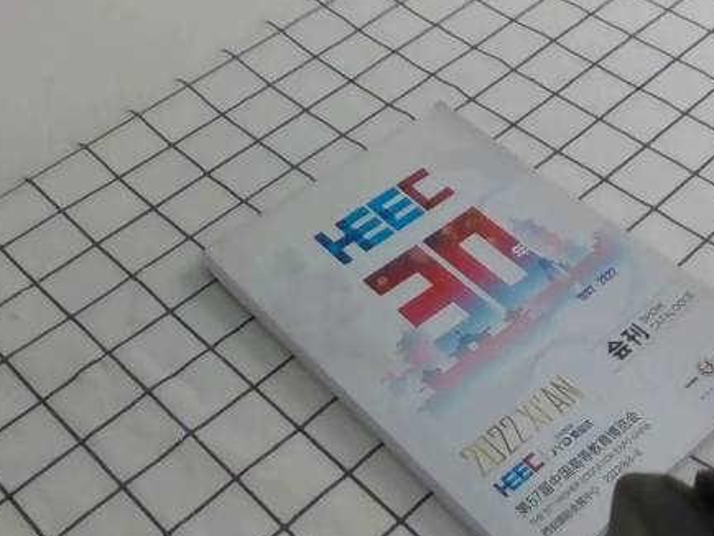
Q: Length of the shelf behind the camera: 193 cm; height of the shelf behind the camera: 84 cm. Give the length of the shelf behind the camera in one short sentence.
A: The shelf behind the camera is 193 cm long.
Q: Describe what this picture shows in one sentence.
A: A pale show catalogue with a colourful HEEC 30 design on its cover lies on a white surface with a black grid pattern, and a dark rounded object pokes in at the bottom right corner.
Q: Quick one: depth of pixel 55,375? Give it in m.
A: ~0.589 m
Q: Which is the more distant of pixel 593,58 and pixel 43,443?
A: Pixel 593,58
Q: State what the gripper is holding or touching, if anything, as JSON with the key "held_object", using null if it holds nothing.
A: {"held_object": null}
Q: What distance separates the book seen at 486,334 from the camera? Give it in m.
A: ~0.594 m
